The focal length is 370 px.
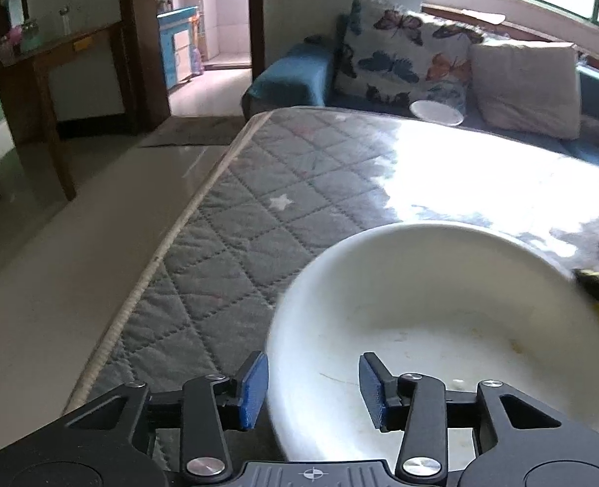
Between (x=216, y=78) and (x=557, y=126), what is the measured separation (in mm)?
2717

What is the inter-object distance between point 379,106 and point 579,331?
55.92 inches

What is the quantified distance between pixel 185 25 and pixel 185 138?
1442 millimetres

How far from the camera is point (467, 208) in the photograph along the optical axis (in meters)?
0.346

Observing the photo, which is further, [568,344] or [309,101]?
[309,101]

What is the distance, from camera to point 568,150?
1281 millimetres

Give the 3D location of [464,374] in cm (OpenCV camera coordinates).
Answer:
(10.4, 8.0, 20.3)

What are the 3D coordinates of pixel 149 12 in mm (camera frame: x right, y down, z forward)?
(-906, -1407, 1767)

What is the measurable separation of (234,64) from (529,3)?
8.718 ft

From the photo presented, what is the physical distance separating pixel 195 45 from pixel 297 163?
3.212 meters

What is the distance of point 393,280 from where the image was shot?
24.2 centimetres

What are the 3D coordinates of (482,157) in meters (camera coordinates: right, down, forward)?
(0.241, -0.118, 0.439)

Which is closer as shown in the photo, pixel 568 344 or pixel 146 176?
pixel 568 344

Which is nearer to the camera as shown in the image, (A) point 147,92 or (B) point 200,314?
(B) point 200,314

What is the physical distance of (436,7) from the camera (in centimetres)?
153.0

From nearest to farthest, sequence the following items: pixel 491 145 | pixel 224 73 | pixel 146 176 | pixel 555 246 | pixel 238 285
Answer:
pixel 238 285 < pixel 555 246 < pixel 491 145 < pixel 146 176 < pixel 224 73

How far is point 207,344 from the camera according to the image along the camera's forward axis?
0.754 feet

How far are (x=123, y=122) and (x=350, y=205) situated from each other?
2.239 metres

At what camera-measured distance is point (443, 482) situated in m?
0.054

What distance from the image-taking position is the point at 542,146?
1.282 m

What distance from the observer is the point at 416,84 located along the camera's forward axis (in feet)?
4.687

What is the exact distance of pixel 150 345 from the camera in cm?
22.9

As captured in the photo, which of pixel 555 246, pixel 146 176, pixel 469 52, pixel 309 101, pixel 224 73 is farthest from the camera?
pixel 224 73
